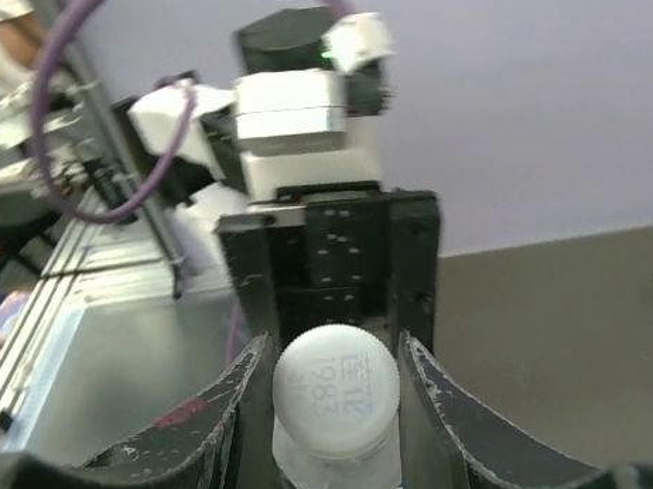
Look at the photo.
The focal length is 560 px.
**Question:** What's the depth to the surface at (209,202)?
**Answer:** Somewhere near 59.6 cm.

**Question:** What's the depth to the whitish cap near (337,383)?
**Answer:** Somewhere near 13.1 cm.

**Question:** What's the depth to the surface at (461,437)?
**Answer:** Somewhere near 8.2 cm.

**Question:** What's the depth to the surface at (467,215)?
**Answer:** Somewhere near 88.7 cm.

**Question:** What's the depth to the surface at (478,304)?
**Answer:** Somewhere near 79.6 cm.

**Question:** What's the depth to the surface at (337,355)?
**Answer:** Somewhere near 13.4 cm.

